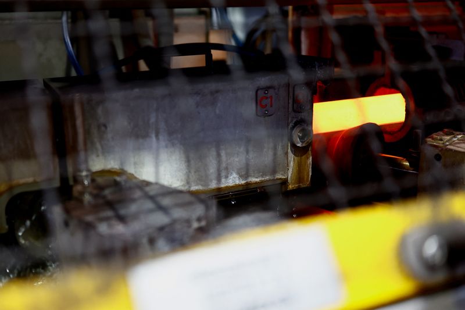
- Compare the depth of the worn metal block @ 193,129 and the blue cable @ 70,45. Which is farther?
= blue cable
- what is distance of the spot at 385,229 to the camera
I need it in feet. No need to be exact. Digits only.
= 4
- How far does the camera sit from the spot at 25,113 in feet? No need to be exact. Digits only.
= 4
- I'd like to know the distance between the spot at 25,113 and the blue cable @ 70,45. I need it in feet. No need to be exact. Digits only.
= 2
- Estimate depth: the spot at 106,260. I need it in feet. No need to be exact. Digits only.
= 4
- Depth to the spot at 134,236, please. I need it in feet. No need to be exact. Digits only.
= 4
